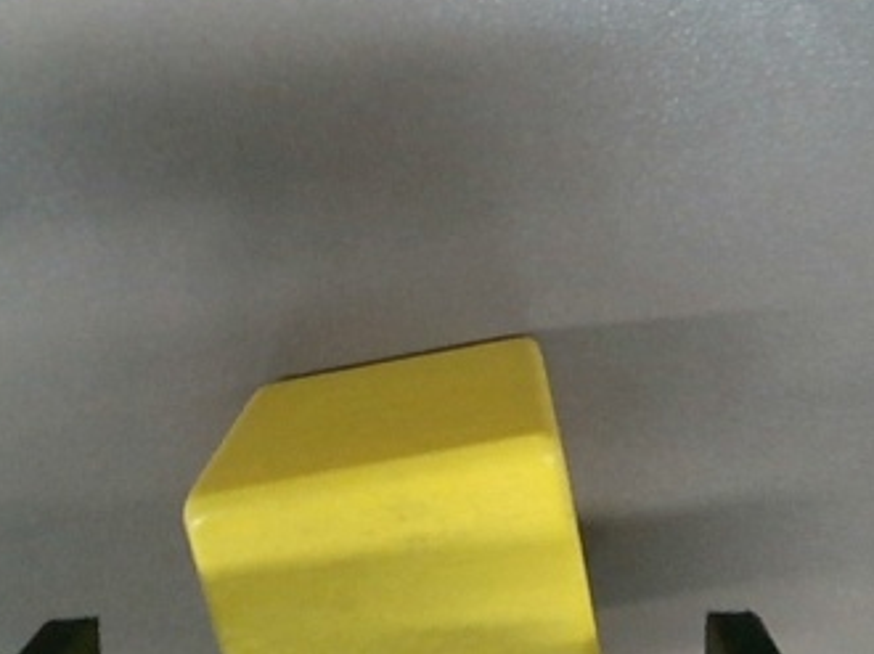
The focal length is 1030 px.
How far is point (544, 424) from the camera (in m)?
0.138
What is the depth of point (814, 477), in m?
0.185
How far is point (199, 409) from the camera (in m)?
0.183
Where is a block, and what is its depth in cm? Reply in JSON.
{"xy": [411, 583], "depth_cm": 13.6}
